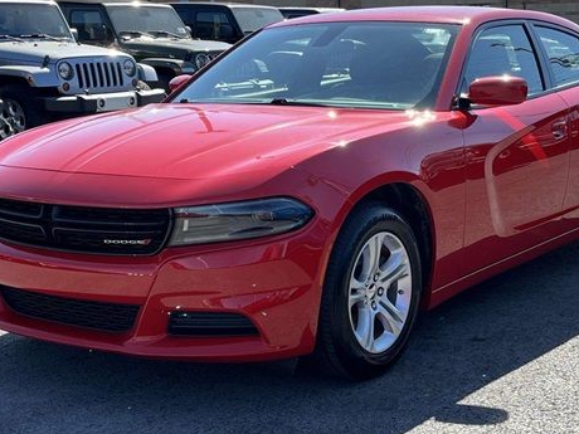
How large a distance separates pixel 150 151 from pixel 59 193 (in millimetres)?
431

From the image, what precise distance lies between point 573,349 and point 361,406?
1.24 meters

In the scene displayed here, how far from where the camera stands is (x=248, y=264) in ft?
11.9

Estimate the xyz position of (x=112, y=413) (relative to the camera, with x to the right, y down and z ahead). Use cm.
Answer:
(-68, 75, 383)

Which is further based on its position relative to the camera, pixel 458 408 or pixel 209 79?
pixel 209 79

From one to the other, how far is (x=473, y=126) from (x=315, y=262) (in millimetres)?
1388

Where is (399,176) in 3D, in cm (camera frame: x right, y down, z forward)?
(46, -17, 420)

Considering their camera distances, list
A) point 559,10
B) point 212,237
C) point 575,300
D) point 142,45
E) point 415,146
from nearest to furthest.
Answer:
1. point 212,237
2. point 415,146
3. point 575,300
4. point 142,45
5. point 559,10

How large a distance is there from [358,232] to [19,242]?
1.35 metres

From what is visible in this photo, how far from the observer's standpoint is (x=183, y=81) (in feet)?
19.0

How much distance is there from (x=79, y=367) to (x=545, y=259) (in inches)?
128

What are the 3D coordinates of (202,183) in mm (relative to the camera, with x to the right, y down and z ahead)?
(-325, -126, 3719)

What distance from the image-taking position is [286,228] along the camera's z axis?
12.2 ft

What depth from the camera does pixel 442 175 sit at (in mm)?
4451

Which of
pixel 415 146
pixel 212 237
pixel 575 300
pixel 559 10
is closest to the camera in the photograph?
pixel 212 237

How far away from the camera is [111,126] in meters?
4.59

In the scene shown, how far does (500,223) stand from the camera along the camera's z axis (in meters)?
4.89

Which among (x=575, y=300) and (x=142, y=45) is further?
(x=142, y=45)

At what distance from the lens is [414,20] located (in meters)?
5.28

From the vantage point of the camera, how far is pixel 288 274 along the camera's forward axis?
369cm

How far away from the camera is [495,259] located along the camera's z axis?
16.2 feet

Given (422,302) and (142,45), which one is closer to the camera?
(422,302)

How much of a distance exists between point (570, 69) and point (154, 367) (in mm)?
3161
